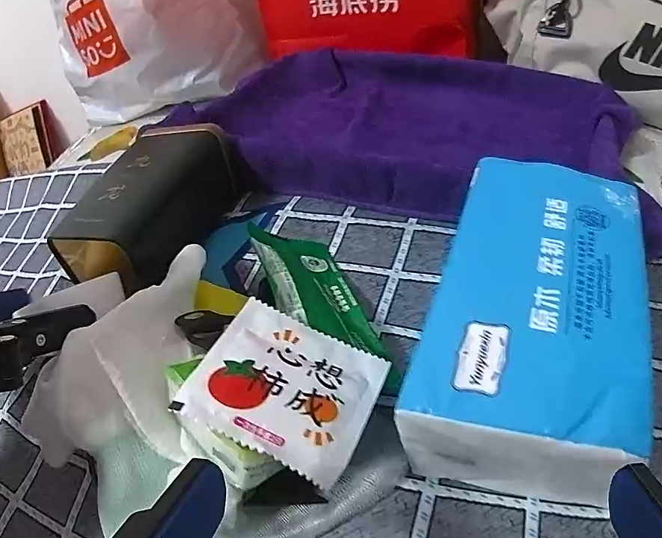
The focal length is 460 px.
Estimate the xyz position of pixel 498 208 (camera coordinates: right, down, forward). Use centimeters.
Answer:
(7.5, -2.9, 19.8)

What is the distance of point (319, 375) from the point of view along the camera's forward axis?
0.168m

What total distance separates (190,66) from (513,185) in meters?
0.409

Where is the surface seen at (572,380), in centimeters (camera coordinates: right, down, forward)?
(7.7, 3.5, 12.9)

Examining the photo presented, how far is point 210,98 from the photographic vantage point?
0.509 meters

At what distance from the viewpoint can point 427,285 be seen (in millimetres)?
249

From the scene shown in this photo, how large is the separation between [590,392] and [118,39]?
1.730 feet

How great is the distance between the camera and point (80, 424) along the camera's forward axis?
169 mm

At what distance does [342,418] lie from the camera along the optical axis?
155 millimetres

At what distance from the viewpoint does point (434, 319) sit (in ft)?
0.534

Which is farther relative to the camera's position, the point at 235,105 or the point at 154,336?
the point at 235,105

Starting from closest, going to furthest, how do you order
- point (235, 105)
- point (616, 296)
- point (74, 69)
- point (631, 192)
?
point (616, 296)
point (631, 192)
point (235, 105)
point (74, 69)

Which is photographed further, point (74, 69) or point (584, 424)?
point (74, 69)

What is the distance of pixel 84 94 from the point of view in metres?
0.515

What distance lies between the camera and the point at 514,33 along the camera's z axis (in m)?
0.402

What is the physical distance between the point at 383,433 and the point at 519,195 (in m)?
0.125

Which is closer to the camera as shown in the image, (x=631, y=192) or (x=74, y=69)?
(x=631, y=192)

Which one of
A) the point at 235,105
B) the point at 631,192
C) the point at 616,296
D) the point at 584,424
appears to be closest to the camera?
the point at 584,424

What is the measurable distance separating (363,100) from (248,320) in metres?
0.296

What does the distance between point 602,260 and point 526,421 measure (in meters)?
0.081

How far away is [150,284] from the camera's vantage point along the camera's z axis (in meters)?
0.260

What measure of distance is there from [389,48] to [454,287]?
1.195ft

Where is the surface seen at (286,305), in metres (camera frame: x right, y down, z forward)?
(-0.021, 0.017, 0.214)
